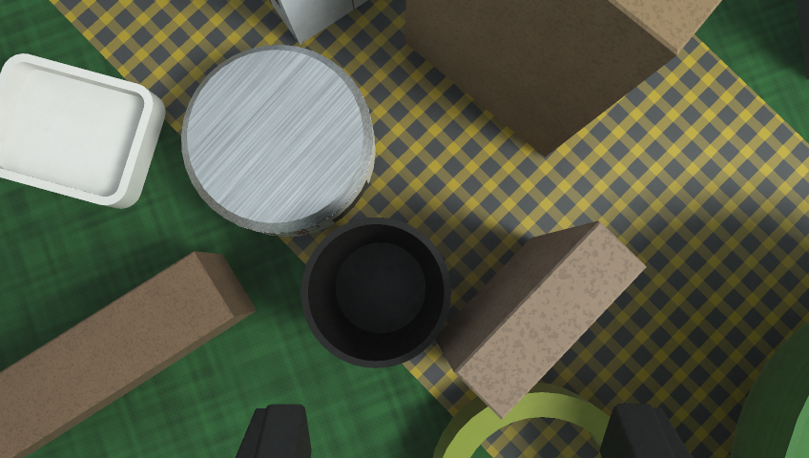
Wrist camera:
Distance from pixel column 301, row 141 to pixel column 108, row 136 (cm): 10.5cm
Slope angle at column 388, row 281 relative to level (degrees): 0 degrees
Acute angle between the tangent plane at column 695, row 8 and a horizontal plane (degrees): 0 degrees
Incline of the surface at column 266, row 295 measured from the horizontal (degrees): 0 degrees
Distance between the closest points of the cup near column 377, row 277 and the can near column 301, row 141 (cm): 1.2cm
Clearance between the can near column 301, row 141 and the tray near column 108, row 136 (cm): 2.3cm
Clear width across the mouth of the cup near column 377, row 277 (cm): 5.2cm
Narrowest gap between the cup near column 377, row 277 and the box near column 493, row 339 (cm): 0.7cm
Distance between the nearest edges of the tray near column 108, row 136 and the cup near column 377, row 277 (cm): 10.2cm
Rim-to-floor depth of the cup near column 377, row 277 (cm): 5.6cm
